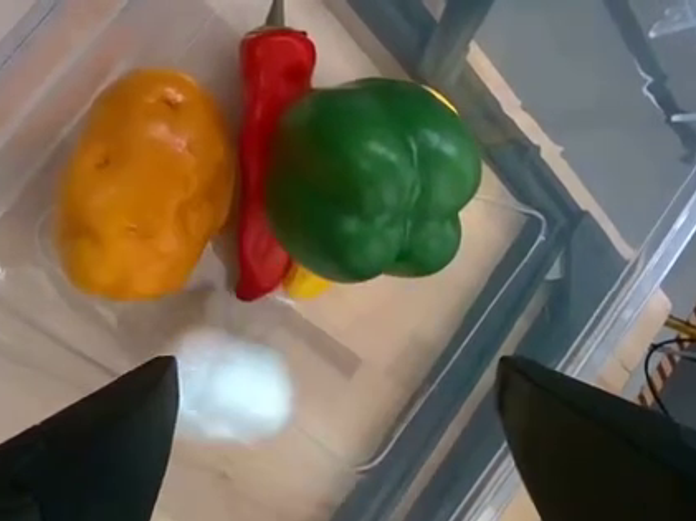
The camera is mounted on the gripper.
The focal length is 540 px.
Please estimate how far the green pepper lies ahead of the gripper tips along its pointing axis.
84mm
i need the depth for the red chili
226mm
to reach the green pepper do the jaws go right?
yes
What horizontal-and-vertical displacement aligns the gripper with the red chili?
left: 20mm, up: 70mm
Along the gripper's own up/down axis, how far is the green pepper from the gripper's pointing line?
up: 33mm
